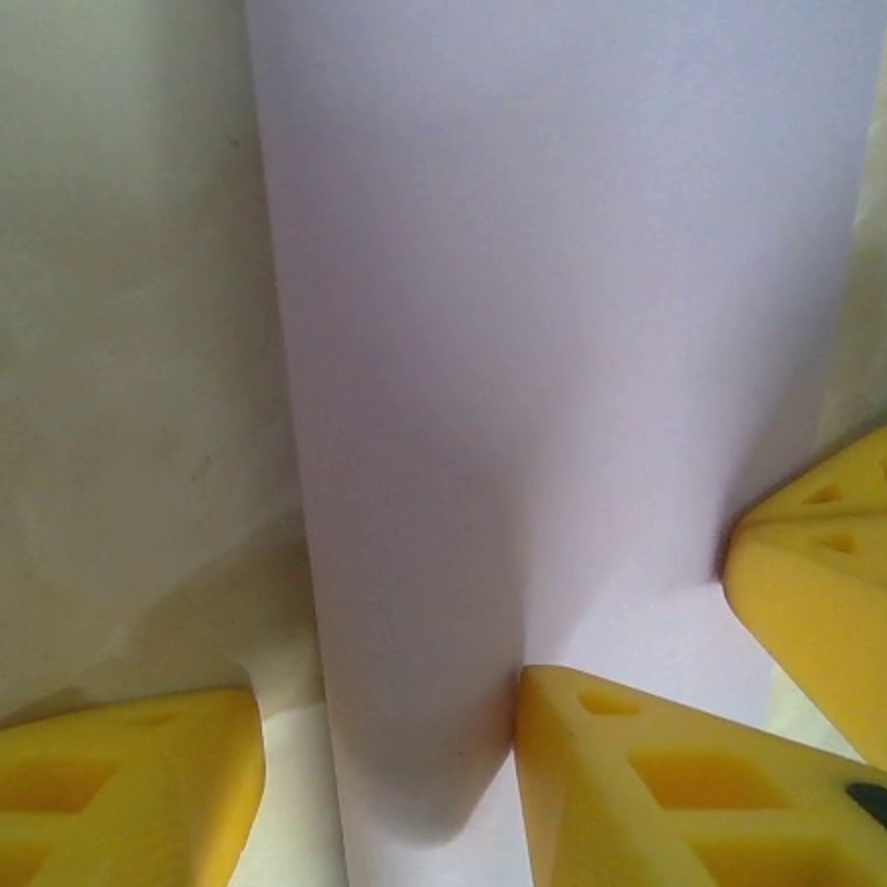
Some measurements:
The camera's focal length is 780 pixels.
Question: For alignment with the paper sheet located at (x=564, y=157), how should the TCP move sideways and vertically in the tool frame?
Answer: right by 0.020 m and up by 0.061 m

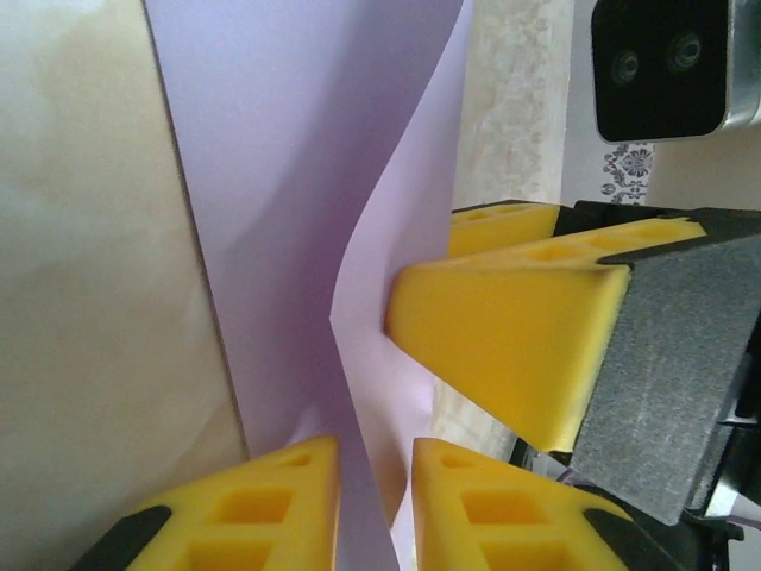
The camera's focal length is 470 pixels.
Question: For alignment with the paper located at (x=294, y=95), how should the TCP move sideways and vertically in the tool frame?
Answer: left by 0.017 m and up by 0.066 m

